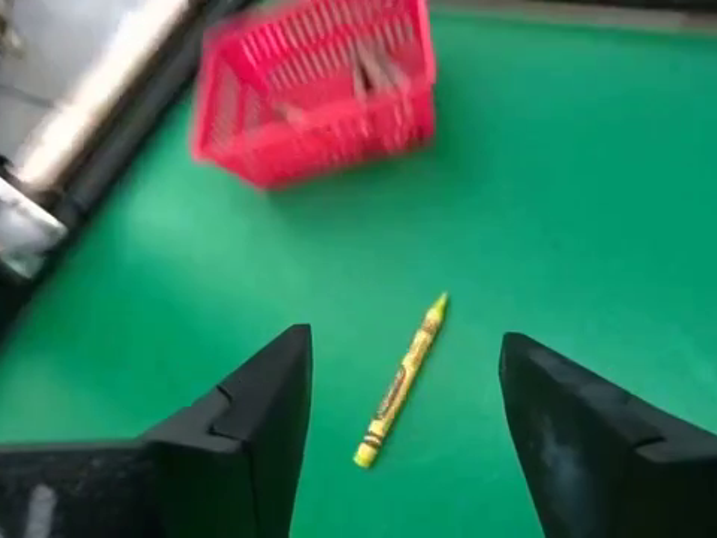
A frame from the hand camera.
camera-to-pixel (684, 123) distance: 25.1 cm
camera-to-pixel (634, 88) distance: 27.0 cm
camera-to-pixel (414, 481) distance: 22.8 cm
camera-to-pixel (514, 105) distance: 29.5 cm
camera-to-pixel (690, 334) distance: 21.2 cm
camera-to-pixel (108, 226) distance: 40.2 cm
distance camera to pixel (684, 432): 6.1 cm
